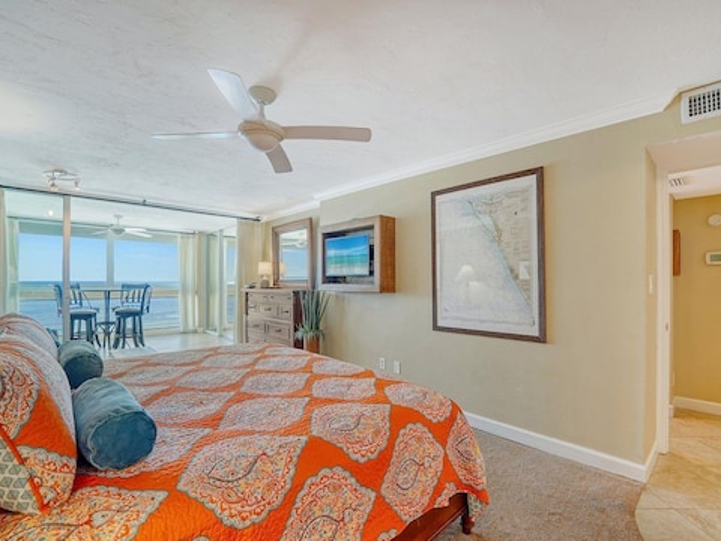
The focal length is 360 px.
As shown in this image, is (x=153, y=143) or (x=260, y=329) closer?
(x=153, y=143)

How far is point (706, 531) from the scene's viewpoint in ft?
6.02

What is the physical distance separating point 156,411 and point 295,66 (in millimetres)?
1789

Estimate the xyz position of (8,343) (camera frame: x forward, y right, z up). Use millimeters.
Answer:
(1246, -1217, -252)

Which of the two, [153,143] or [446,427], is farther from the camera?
[153,143]

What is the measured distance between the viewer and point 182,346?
264 inches

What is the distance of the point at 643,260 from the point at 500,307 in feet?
3.21

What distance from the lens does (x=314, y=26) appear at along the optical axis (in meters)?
1.60

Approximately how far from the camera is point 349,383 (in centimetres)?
191

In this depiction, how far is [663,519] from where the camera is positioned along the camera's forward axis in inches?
75.7

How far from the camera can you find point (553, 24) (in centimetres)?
160

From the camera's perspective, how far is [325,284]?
431 centimetres

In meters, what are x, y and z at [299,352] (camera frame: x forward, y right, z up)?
(2.66, -0.45, -0.60)

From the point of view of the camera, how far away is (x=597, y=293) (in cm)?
246

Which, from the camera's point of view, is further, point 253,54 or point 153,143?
point 153,143

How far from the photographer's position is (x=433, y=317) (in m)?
3.41

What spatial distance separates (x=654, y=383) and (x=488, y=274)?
132cm

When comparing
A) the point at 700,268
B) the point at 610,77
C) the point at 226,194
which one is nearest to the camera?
the point at 610,77

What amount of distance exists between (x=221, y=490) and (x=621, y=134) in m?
2.93

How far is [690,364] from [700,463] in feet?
4.85

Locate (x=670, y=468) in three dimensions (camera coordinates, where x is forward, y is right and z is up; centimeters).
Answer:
(243, 209, -133)

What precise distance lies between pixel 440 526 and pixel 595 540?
795mm

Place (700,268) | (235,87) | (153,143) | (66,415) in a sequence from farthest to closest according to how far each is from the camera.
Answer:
(700,268) > (153,143) > (235,87) > (66,415)
